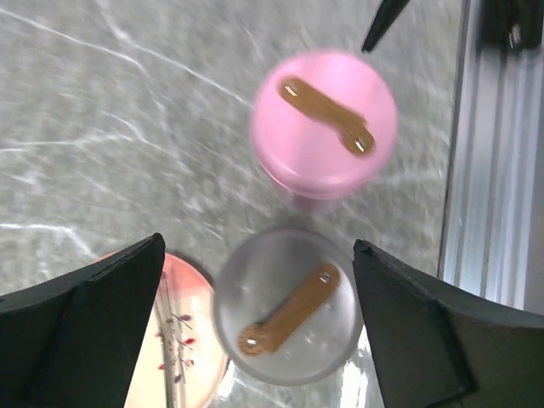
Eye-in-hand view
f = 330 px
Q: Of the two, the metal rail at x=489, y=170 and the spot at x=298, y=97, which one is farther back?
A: I'd go with the metal rail at x=489, y=170.
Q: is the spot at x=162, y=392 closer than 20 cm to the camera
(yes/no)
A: no
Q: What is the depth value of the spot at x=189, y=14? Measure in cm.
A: Its depth is about 43.5 cm.
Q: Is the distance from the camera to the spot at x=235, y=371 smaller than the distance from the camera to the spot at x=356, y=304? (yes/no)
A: no
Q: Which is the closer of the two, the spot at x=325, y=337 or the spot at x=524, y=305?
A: It's the spot at x=325, y=337.
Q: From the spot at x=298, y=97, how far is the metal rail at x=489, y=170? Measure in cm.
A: 27.9 cm or so.
